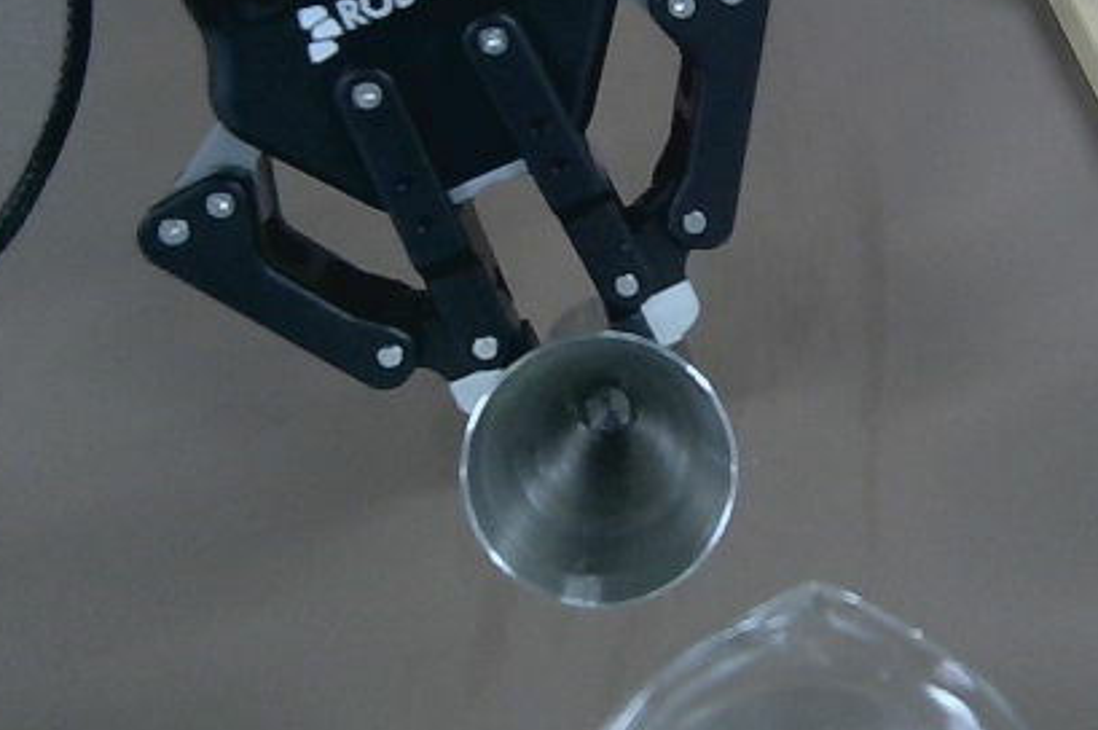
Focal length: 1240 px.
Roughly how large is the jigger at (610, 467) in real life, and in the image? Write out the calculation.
Actual size ≈ 4.8 cm
Edge pixels: (462, 492), (735, 446)
Size in the image = √((735 − 462)² + (492 − 446)²) = 277 px
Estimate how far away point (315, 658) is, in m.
0.379
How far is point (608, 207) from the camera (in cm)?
24.3
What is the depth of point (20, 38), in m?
0.491
